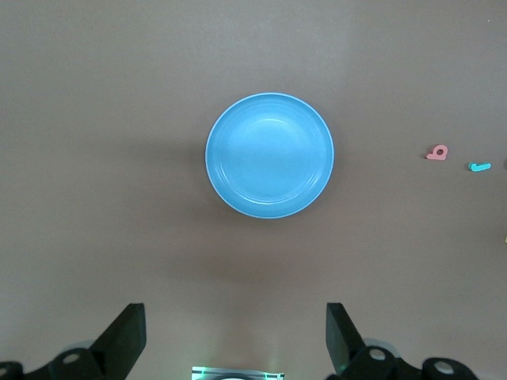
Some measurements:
Prompt: Quick one: is the blue plate under 31 centimetres wide?
Response: Yes.

Prompt: How far off is the blue plate from whoever took this picture? In centimetres, please. A rough figure will do.
Response: About 49 centimetres.

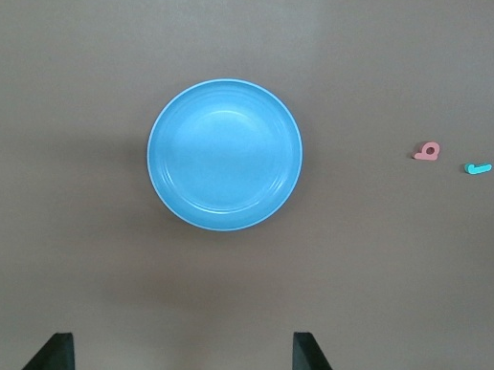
Prompt: How far off is the blue plate from whoever took this picture? In centimetres, please. A rough figure will do.
Response: About 49 centimetres.

